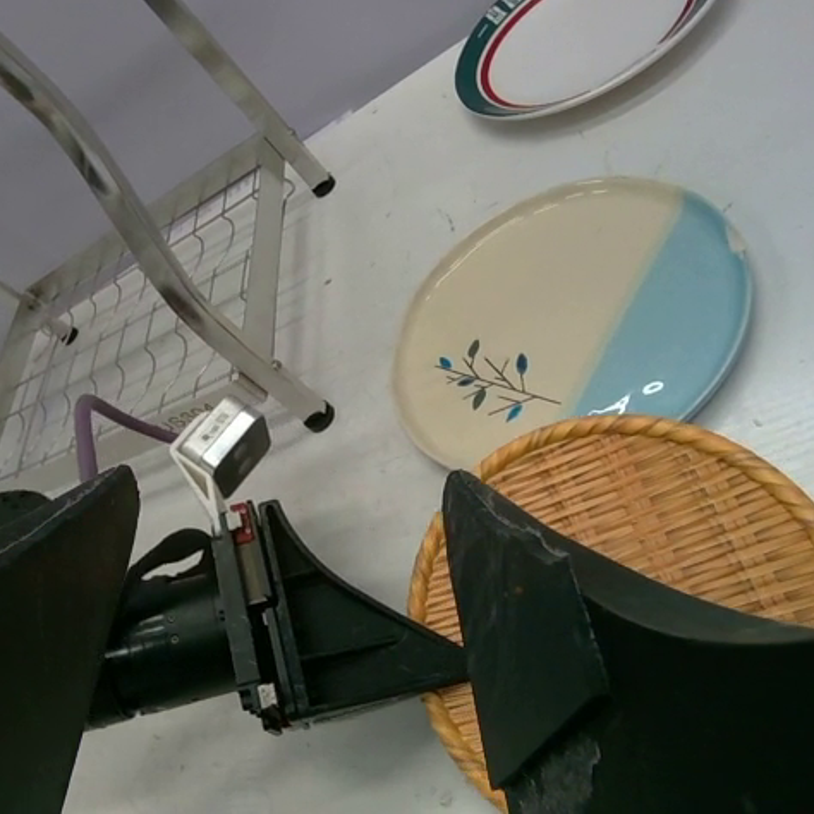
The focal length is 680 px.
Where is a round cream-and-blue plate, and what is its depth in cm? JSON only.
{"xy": [600, 297], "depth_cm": 37.8}
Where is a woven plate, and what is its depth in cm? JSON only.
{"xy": [662, 495], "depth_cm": 29.6}
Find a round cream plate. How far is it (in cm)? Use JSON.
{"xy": [546, 50], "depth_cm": 51.6}
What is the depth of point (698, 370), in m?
0.323
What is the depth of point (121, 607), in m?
0.309
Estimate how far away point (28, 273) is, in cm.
84.5
